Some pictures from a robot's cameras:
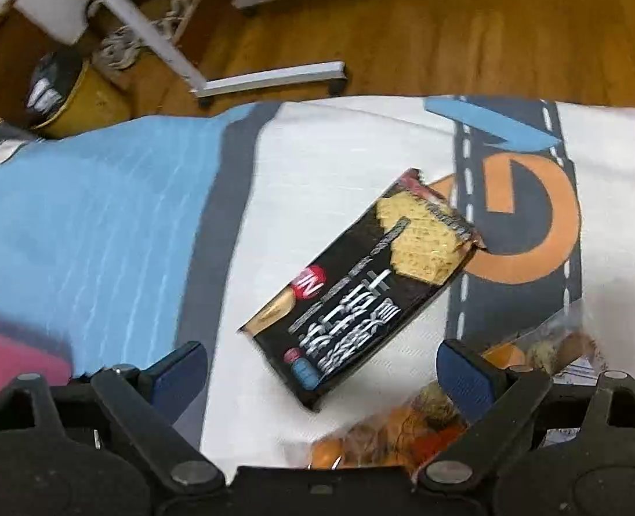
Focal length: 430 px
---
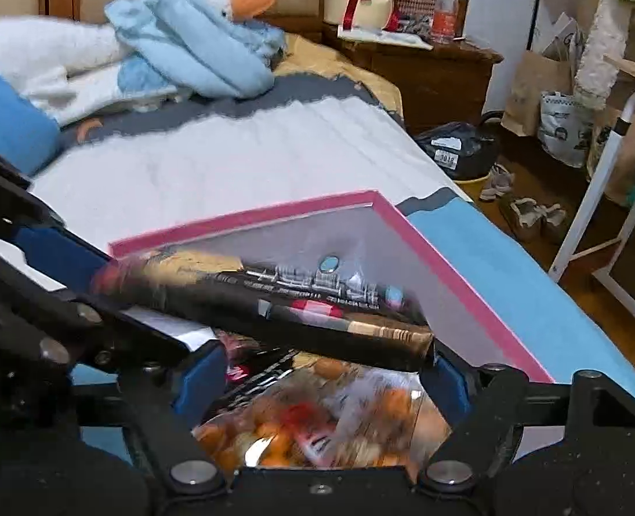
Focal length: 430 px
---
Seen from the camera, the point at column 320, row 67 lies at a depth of 906 mm.
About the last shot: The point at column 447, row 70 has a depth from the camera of 1011 mm.
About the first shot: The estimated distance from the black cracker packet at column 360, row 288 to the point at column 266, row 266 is 65 mm.
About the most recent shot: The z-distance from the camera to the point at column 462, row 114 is 1112 mm.
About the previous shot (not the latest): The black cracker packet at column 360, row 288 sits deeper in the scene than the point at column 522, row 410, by 121 mm.
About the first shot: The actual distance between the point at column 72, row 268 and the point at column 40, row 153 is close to 208 mm.
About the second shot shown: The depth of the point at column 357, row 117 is 730 mm.
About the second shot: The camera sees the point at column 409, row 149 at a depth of 667 mm.
